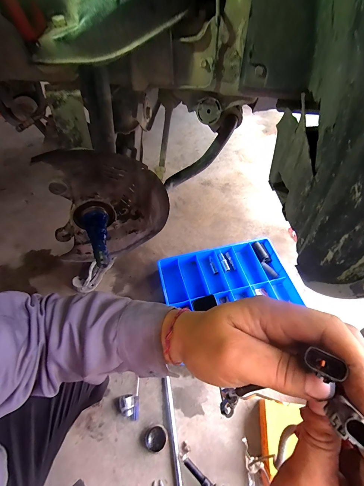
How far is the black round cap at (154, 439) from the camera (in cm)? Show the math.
Edge pixels: (156, 425), (156, 453)
Real span ≈ 7.4 cm
Span in the image = 453 - 425 = 28 px
Focal length ≈ 230 px
Depth = focal length * real span / span in the image = 230 * 7.4 / 28 = 60.8 cm
